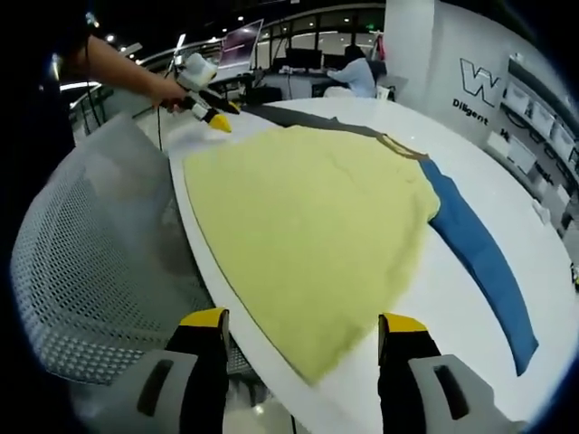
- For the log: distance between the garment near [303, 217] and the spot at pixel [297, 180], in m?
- approx 0.071 metres
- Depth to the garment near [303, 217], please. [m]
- About 0.214 metres.
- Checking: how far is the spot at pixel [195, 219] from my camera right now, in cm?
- About 21.1 centimetres from the camera.
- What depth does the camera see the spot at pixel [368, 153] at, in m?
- The depth is 0.324 metres.
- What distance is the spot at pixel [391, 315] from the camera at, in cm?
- That's 9.4 centimetres.
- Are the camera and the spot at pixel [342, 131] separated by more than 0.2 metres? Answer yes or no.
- yes
